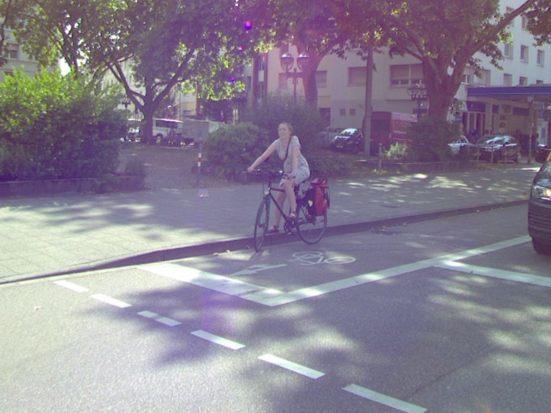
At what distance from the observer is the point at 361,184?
1667cm

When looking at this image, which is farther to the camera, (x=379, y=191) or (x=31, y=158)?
(x=379, y=191)

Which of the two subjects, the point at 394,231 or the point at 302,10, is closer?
the point at 394,231

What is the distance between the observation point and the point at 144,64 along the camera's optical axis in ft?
130

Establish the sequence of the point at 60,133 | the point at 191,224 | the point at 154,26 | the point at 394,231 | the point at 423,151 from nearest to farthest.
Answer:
the point at 191,224 < the point at 394,231 < the point at 60,133 < the point at 423,151 < the point at 154,26

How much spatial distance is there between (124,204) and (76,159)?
2.04 m

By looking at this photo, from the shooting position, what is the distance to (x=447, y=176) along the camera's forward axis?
20807 millimetres

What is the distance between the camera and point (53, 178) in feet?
38.4

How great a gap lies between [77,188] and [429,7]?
13051mm

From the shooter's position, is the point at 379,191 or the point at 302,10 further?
the point at 302,10

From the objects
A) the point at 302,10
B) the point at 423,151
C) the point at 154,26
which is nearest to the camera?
the point at 302,10

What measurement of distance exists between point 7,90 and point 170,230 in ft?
18.8

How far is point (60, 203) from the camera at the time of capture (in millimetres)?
10508

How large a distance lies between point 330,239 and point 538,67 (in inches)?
2225

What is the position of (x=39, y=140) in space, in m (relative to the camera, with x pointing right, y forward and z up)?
(-4.63, 11.49, 1.22)

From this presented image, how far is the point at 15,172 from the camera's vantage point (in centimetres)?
1112

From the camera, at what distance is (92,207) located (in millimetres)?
10284

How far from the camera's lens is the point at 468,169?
79.8ft

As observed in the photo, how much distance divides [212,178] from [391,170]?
7.55 m

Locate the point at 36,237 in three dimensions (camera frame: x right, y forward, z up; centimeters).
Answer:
(-312, 777, -40)

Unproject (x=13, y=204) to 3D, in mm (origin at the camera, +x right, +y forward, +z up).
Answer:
(-4458, 10054, 12)

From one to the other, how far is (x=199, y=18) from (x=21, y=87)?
24538mm

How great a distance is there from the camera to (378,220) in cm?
1115
